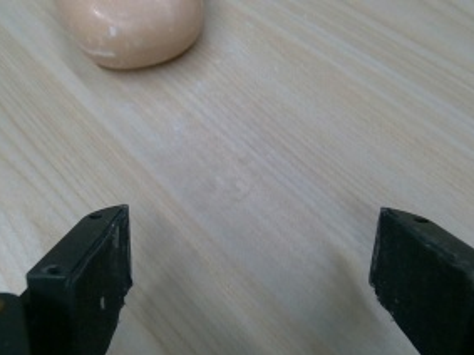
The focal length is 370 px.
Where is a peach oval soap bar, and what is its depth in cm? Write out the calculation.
Location: (134, 29)
Edge pixels: (71, 35), (200, 35)
Span in the image = 200 - 71 = 129 px
Real span: about 4.8 cm
Distance from the camera = focal length * real span / span in the image = 370 * 4.8 / 129 = 13.8 cm
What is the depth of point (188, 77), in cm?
14.5
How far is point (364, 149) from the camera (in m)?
0.130
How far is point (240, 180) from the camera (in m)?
0.127
